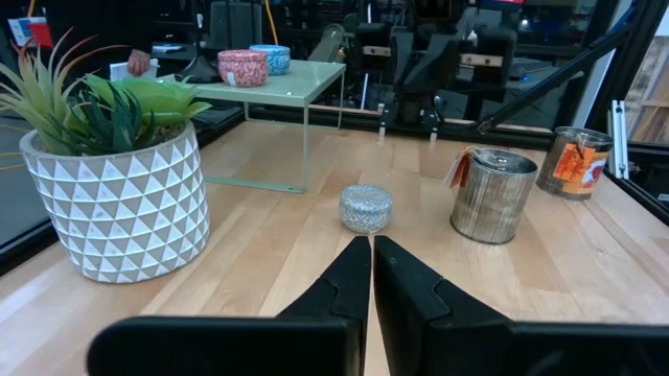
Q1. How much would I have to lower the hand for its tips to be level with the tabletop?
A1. 156mm

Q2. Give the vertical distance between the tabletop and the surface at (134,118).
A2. 143mm

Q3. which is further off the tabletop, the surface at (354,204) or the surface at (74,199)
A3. the surface at (74,199)

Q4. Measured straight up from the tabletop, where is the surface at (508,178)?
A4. 82mm

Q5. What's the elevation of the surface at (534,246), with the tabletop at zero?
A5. 0mm

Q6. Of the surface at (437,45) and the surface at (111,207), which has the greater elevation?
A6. the surface at (437,45)

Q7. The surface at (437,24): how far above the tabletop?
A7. 216mm

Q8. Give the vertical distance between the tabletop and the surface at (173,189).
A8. 82mm

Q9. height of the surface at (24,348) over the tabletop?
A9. 0mm

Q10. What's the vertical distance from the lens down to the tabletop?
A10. 225mm

